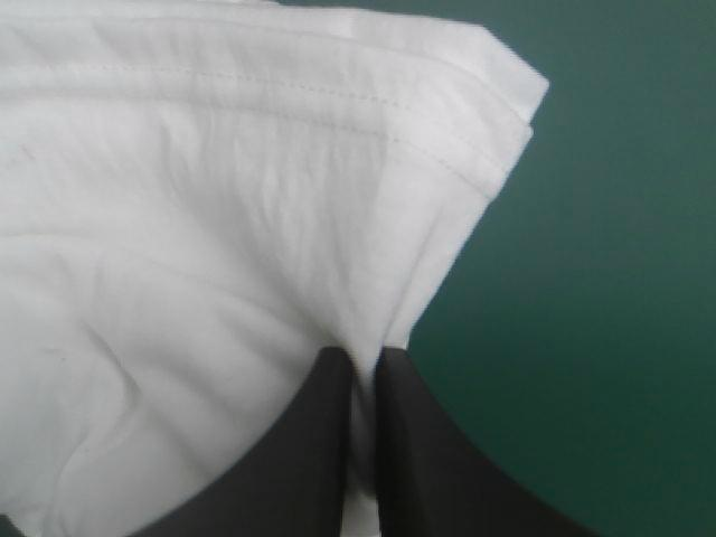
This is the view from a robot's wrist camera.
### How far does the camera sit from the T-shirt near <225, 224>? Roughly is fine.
6 inches.

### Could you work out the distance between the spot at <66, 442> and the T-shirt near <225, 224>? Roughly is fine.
3 inches.

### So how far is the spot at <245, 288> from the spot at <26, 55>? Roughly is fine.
3 inches.

